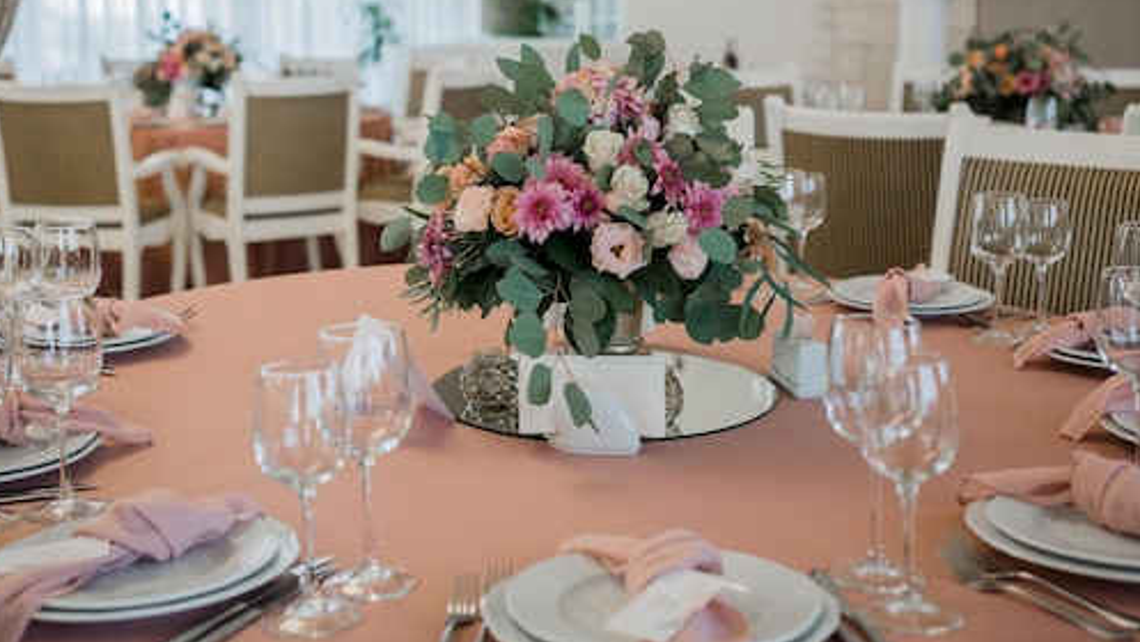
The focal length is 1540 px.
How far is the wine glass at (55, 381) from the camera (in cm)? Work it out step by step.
Edges: (58, 296), (58, 522)
Real size ≈ 22.3 cm
Size in the image = 522 − 296 = 226 px
Distance from the camera = focal length × real size / size in the image = 1540 × 22.3 / 226 = 152.0 cm
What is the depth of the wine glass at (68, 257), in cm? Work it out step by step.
Edges: (67, 218), (67, 297)
Real size ≈ 9.9 cm
Size in the image = 297 − 218 = 79 px
Distance from the camera = focal length × real size / size in the image = 1540 × 9.9 / 79 = 193.0 cm
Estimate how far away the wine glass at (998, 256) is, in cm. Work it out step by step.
Edges: (999, 190), (987, 342)
Real size ≈ 21.4 cm
Size in the image = √((999 − 987)² + (342 − 190)²) = 152 px
Distance from the camera = focal length × real size / size in the image = 1540 × 21.4 / 152 = 216.8 cm
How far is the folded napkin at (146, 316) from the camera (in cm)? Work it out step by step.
Edges: (97, 319), (185, 319)
Real size ≈ 12.2 cm
Size in the image = 185 − 97 = 88 px
Distance from the camera = focal length × real size / size in the image = 1540 × 12.2 / 88 = 213.5 cm
